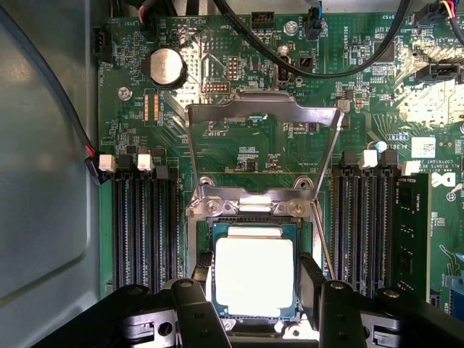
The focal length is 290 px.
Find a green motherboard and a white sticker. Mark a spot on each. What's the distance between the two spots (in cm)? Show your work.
Green motherboard: pixel (257, 155), depth ≈ 16.2 cm
White sticker: pixel (423, 145), depth ≈ 15.8 cm
Offset across the image ≈ 9.3 cm
Depth offset = 16.2 − 15.8 = 0.4 cm
Straight-line distance = √(offset across the image² + depth offset²) = √(9.3² + 0.4²) = 9.3 cm
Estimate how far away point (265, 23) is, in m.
0.157
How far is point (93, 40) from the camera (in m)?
0.158
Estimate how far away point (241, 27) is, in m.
0.131
